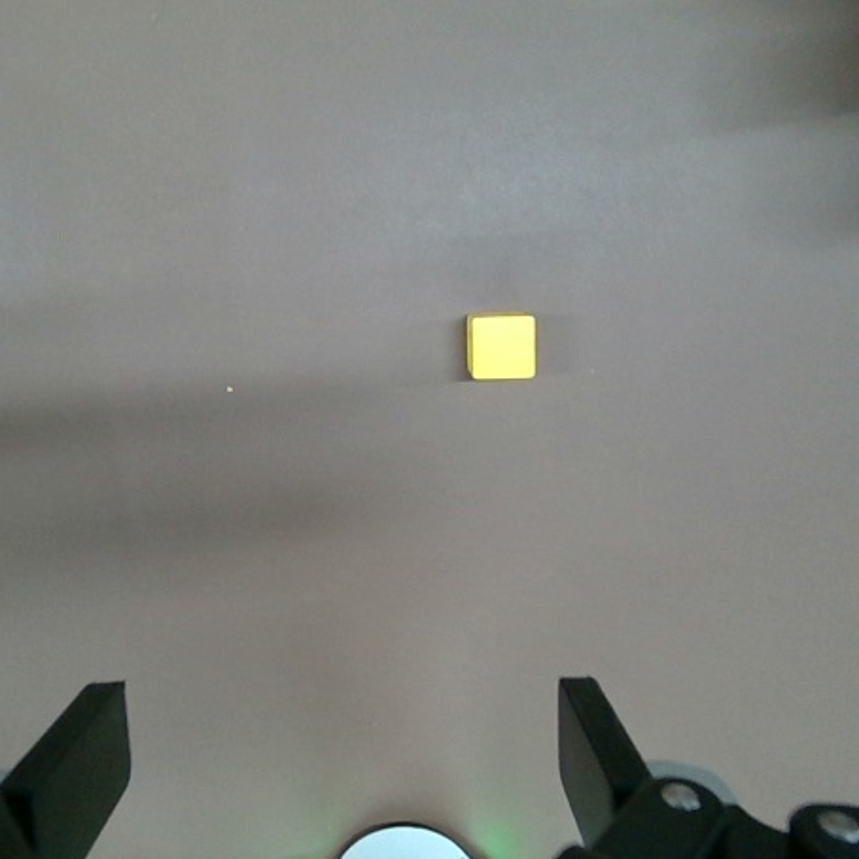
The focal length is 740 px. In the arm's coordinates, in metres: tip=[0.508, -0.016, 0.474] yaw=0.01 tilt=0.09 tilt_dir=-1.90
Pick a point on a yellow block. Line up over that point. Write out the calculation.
Yellow block: pixel (502, 347)
Where the gripper would land: (390, 386)
Error right in the image ≈ 0.089 m
Error up in the image ≈ 0.037 m
Image right, in the arm's axes = (cos(yaw), sin(yaw)) = (cos(0.01), sin(0.01)) = (1.000, 0.010)
Image up, in the arm's axes = (-sin(yaw), cos(yaw)) = (-0.010, 1.000)
Move = error right × image right + error up × image up = 0.089 × (1.000, 0.010) + 0.037 × (-0.010, 1.000) = (0.089, 0.038) m
Target = tip + move = (0.508, -0.016) + (0.089, 0.038) = (0.597, 0.022) m
Length of the move = √(0.089² + 0.038²) = 0.097 m
Lined up before moving (within 0.02 m)? 0.097 ≥ 0.02, so no
